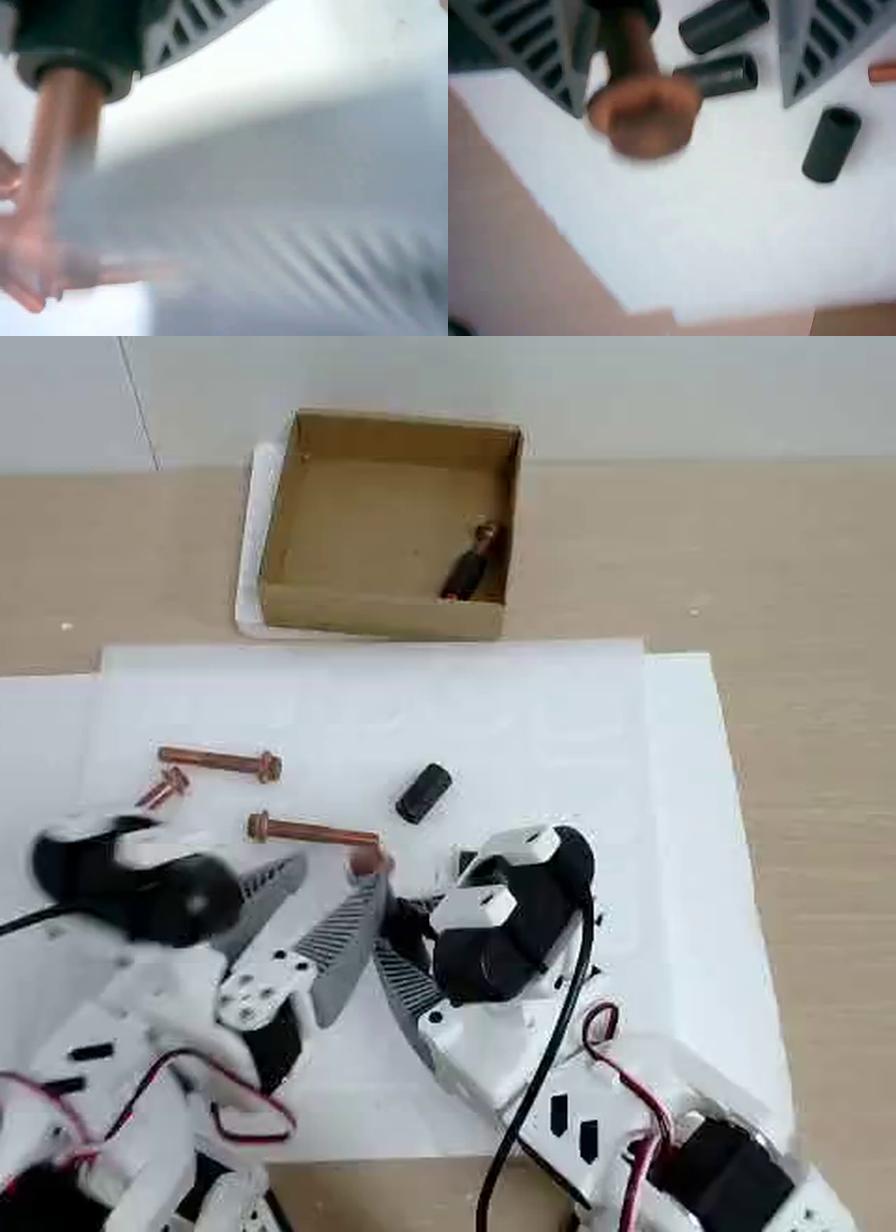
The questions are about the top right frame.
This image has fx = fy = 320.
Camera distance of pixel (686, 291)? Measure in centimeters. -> The camera is 27.1cm from pixel (686, 291).
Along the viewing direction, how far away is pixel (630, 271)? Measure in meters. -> 0.275m from the camera.
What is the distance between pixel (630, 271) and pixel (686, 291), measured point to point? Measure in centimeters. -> They're about 5.2cm apart.
